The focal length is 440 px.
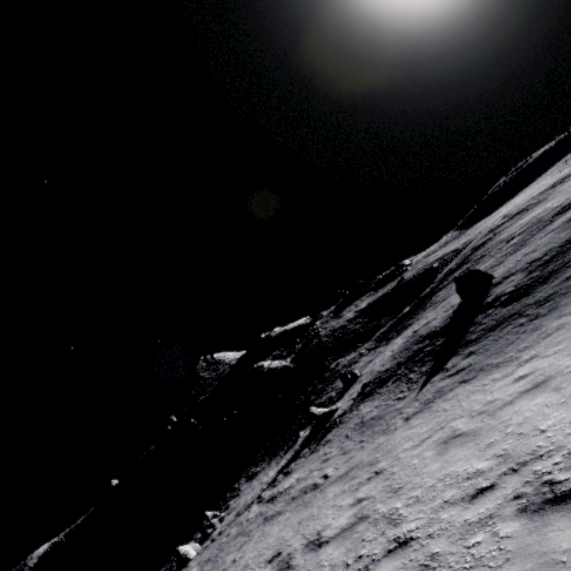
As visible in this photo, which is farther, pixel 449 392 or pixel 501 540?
pixel 449 392

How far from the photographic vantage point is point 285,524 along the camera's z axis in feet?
39.4

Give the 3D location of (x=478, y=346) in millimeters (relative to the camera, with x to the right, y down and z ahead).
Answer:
(5792, 1845, 14624)

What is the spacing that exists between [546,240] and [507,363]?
10525mm

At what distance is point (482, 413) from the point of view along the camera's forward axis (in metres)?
9.10

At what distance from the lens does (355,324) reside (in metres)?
47.1

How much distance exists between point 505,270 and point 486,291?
4.45ft

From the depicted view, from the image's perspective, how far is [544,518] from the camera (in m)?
4.68

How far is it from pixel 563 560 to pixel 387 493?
4918 mm

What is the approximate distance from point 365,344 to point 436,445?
30483 millimetres

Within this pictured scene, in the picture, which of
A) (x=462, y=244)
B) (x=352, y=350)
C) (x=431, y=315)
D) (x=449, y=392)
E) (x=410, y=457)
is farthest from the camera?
(x=462, y=244)

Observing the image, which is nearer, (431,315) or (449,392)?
(449,392)

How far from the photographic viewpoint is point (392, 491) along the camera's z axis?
8.46 meters

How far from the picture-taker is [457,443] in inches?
332

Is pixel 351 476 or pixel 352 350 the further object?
pixel 352 350

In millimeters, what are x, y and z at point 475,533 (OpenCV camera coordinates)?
(2042, 2729, 5300)

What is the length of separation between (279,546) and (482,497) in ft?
20.5

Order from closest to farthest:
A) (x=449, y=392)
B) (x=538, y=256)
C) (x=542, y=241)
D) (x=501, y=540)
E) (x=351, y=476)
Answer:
(x=501, y=540) < (x=351, y=476) < (x=449, y=392) < (x=538, y=256) < (x=542, y=241)

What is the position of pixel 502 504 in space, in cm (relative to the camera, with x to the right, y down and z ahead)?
(241, 247, 548)

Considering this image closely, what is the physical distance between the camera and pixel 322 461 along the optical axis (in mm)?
16126

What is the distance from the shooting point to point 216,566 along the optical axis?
1353cm

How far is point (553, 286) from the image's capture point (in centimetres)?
1419

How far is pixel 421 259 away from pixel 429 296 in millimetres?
27778
